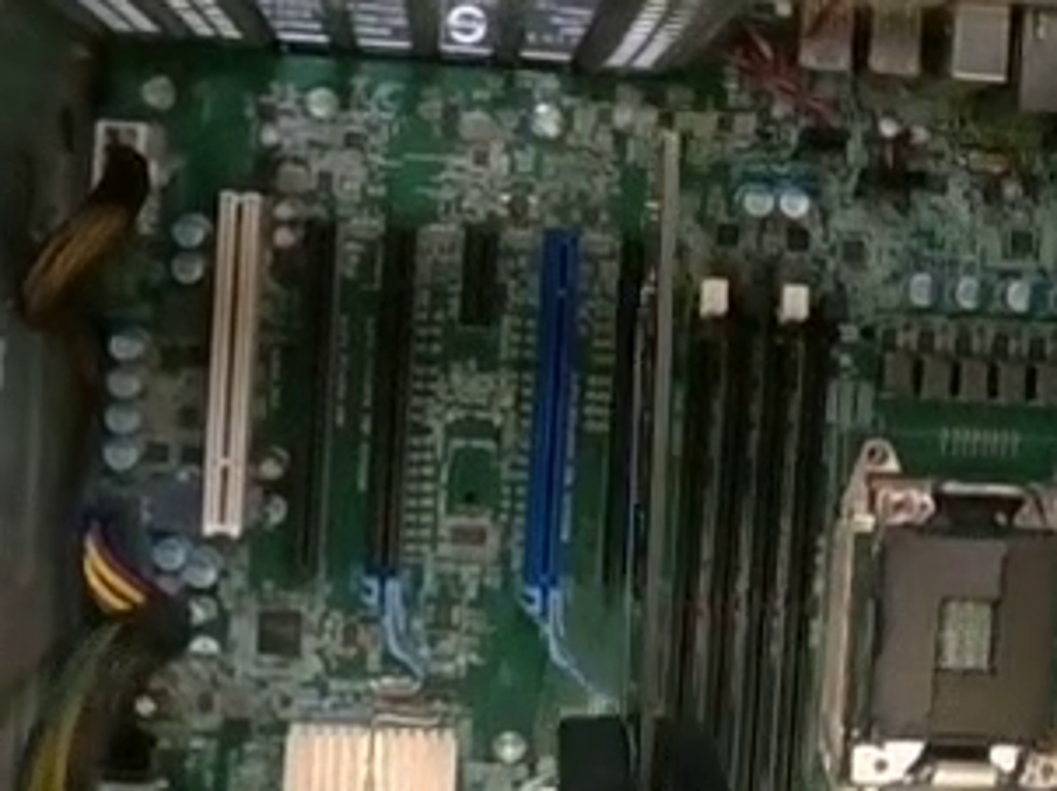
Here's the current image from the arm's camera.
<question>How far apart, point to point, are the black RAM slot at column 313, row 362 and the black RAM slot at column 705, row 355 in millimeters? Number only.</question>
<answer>101</answer>
